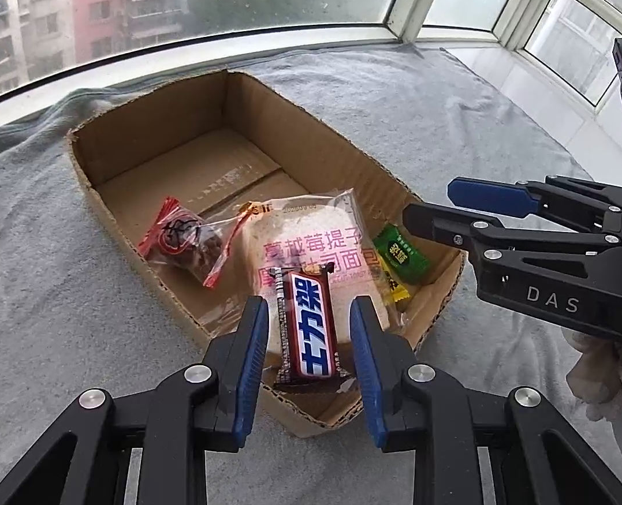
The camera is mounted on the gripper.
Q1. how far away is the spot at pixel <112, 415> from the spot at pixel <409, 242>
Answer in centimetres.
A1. 23.6

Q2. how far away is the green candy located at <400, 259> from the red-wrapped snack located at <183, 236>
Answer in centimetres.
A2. 15.8

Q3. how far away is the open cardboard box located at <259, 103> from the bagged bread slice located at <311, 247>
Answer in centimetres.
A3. 15.4

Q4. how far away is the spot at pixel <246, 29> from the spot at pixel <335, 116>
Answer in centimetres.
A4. 19.4

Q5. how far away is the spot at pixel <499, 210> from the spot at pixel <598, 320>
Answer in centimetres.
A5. 10.9

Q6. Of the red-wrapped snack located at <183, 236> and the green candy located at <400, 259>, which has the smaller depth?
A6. red-wrapped snack

